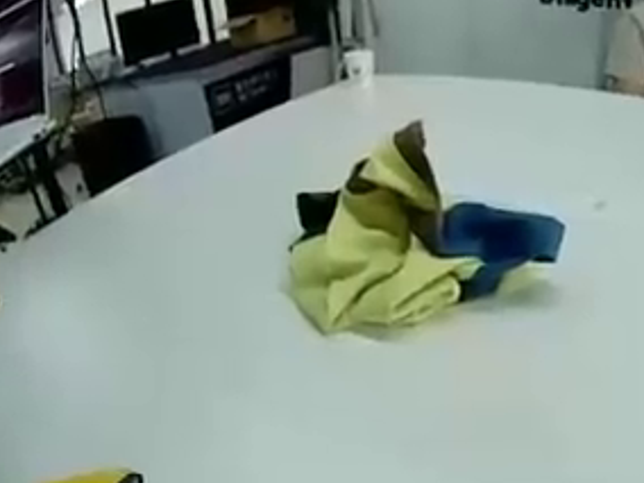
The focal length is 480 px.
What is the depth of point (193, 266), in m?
0.46
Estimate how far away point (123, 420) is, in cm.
29.1
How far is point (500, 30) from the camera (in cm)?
239.9
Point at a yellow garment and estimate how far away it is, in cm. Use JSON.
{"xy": [366, 273], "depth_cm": 35.8}
